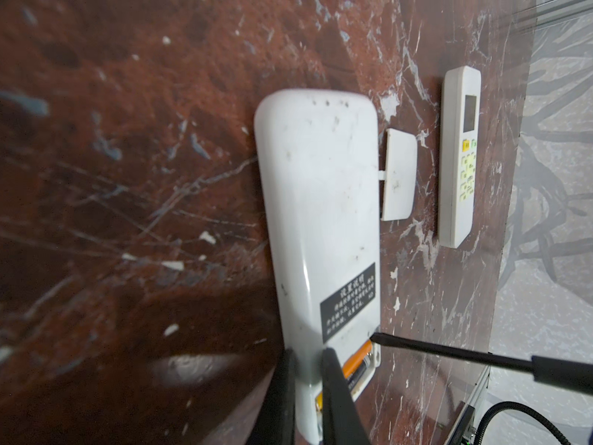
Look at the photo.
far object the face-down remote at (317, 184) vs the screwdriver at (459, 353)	screwdriver
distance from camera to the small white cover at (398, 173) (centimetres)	14.3
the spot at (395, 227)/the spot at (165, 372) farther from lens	spot at (395, 227)
